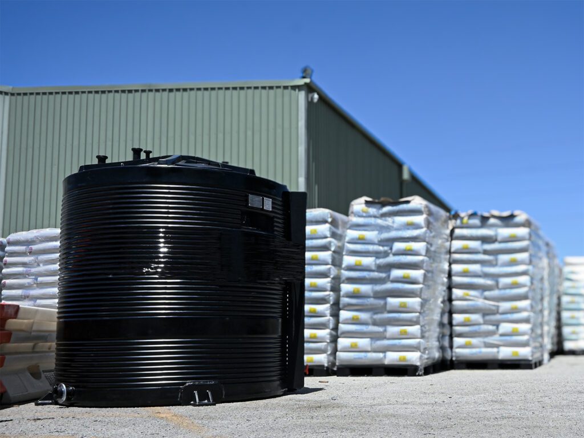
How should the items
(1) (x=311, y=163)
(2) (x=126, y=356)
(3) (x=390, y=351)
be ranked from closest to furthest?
(2) (x=126, y=356), (3) (x=390, y=351), (1) (x=311, y=163)

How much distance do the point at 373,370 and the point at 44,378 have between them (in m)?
4.69

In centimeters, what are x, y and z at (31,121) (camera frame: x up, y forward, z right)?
(220, 1697, -587)

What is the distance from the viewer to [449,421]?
587 centimetres

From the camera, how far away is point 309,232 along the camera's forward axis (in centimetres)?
1149

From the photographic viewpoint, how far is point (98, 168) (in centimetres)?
718

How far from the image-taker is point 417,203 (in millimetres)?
11172

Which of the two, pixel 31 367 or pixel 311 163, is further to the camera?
pixel 311 163

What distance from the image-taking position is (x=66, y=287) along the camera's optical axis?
23.8ft

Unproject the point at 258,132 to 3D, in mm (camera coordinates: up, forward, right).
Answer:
(1796, 15688, -693)

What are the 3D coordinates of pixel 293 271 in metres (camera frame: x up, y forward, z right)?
(-0.54, 7.87, 0.02)

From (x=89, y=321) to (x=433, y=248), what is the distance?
597cm

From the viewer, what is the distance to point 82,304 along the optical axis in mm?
7016

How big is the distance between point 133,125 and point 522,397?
11167 millimetres

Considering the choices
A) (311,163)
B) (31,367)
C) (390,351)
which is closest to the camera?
(31,367)

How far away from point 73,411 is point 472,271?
734 centimetres

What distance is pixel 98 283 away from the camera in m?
6.94

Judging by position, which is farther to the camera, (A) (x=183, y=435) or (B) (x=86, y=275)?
(B) (x=86, y=275)

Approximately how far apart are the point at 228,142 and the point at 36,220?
465 centimetres

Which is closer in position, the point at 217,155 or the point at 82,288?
the point at 82,288

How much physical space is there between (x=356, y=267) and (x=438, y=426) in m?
5.57

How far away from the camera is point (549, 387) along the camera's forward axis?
28.7ft

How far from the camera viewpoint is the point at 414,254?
1098 centimetres
